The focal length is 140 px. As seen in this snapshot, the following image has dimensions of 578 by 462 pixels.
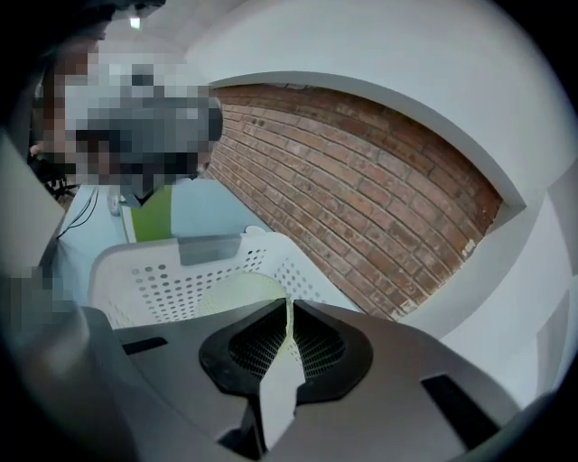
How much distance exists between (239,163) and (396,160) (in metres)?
0.772

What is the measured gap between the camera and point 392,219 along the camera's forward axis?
0.397 meters

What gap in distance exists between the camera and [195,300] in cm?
18.6

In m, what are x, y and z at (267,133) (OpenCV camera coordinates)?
(-0.106, -0.509, 0.601)

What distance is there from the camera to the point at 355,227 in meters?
0.471

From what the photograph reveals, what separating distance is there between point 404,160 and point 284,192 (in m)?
0.482

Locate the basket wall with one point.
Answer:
(159, 280)

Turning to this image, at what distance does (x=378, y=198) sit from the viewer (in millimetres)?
410

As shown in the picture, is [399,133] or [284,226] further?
[284,226]

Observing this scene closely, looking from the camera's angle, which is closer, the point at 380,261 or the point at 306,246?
the point at 380,261

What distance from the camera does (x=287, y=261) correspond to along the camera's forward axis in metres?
0.239

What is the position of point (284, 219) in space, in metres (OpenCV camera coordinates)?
(-0.022, -0.067, 0.635)

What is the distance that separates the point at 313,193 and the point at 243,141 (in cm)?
55.8

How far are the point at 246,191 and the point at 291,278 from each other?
2.125ft

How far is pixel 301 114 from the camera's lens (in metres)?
0.491

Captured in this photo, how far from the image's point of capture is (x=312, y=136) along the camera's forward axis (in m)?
0.492

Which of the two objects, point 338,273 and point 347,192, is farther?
point 338,273

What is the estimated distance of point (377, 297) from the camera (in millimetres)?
457
